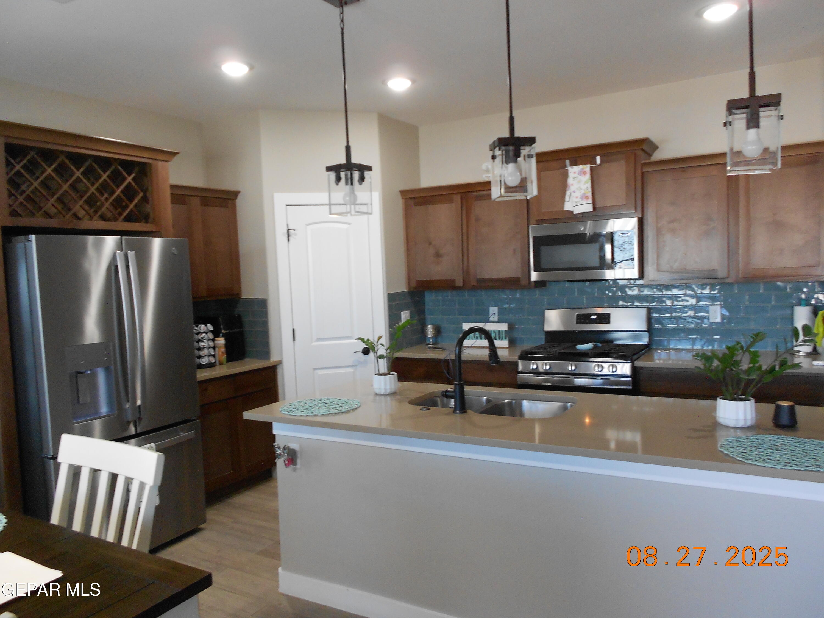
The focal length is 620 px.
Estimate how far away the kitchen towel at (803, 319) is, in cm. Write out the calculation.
Opposite edges: (804, 305), (804, 353)
Actual span ≈ 30.4 cm
Span in pixels = 353 - 305 = 48 px
Distance from the camera = focal length × actual span / span in pixels = 620 × 30.4 / 48 = 392.7 cm
